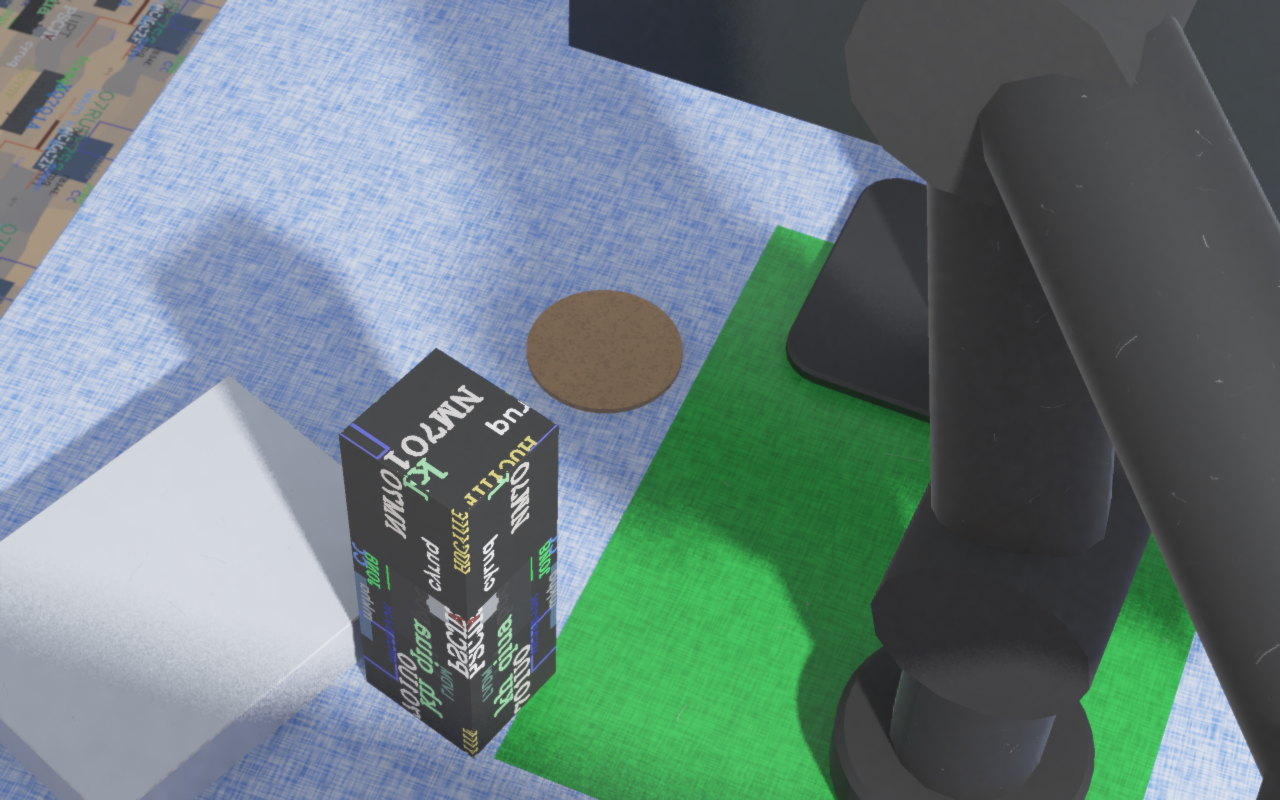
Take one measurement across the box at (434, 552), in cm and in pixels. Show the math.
True size ≈ 9.4 cm
Opposite edges: (352, 551), (556, 554)
Size in the image = √((556 - 352)² + (554 - 551)²) = 204 px
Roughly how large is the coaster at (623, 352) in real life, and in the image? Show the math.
True size ≈ 8.8 cm
Opposite edges: (527, 352), (682, 352)
Size in the image = 682 - 527 = 155 px
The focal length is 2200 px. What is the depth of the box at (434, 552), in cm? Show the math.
Distance = focal length × true size / size in the image = 2200 × 9.4 / 204 = 101.4 cm
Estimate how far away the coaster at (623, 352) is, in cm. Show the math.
Distance = focal length × true size / size in the image = 2200 × 8.8 / 155 = 124.9 cm
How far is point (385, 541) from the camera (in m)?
0.99
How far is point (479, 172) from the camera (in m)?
1.33
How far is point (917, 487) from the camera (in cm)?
119.5
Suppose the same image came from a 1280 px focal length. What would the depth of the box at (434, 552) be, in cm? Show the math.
Distance = focal length × true size / size in the image = 1280 × 9.4 / 204 = 59.0 cm
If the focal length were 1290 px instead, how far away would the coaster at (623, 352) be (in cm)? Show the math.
Distance = focal length × true size / size in the image = 1290 × 8.8 / 155 = 73.2 cm
